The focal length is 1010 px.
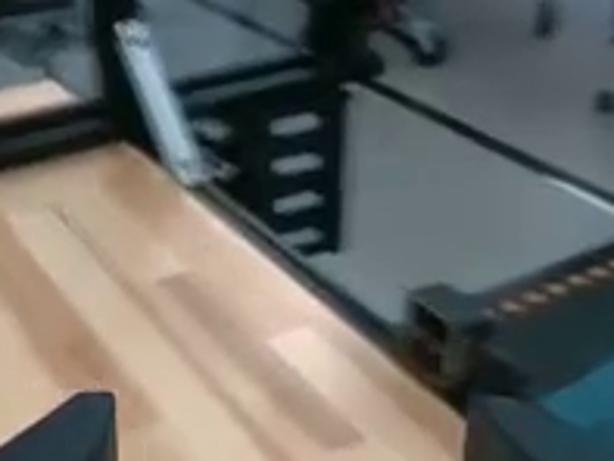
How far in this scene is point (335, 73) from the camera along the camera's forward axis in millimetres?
1128

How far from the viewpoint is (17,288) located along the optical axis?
703 millimetres

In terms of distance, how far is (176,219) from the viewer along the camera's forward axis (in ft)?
2.537

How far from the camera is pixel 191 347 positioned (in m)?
0.607

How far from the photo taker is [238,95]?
3.623 ft

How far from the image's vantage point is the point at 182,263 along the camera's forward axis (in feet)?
2.311

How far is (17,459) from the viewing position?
81 millimetres

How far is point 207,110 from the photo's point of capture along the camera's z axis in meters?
1.099

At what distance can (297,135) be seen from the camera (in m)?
1.155
